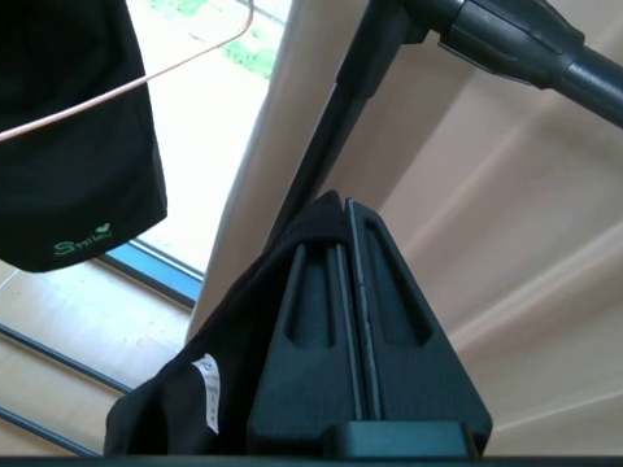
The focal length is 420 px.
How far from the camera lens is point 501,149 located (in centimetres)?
42.6

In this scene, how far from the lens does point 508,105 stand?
1.273 feet

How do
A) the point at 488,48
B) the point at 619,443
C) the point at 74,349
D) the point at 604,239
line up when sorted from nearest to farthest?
the point at 488,48 < the point at 604,239 < the point at 619,443 < the point at 74,349

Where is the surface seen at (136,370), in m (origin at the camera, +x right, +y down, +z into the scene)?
(-0.460, 0.362, 1.102)

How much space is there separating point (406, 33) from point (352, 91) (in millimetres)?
40

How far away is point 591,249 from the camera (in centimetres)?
46.7

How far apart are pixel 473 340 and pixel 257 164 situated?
0.442 m

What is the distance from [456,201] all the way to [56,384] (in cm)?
104.4

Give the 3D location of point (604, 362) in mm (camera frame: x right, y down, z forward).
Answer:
(408, 180, 575)

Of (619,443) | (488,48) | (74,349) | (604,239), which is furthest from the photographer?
(74,349)

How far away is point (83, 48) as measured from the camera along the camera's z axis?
1.408 ft

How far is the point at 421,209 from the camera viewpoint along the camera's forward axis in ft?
1.723

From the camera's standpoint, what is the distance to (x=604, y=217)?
17.25 inches

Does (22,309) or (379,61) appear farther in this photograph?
(22,309)

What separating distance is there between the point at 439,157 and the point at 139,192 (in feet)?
1.335

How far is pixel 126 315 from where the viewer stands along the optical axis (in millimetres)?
1169

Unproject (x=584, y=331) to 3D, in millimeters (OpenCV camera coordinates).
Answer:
(373, 134, 564)

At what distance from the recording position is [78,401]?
102.2 cm

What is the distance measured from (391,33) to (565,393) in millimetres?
696

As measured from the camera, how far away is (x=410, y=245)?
586 mm

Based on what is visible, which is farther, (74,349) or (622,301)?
(74,349)

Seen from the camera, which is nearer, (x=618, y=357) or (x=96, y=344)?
(x=618, y=357)

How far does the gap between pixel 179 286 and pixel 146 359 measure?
0.233 metres
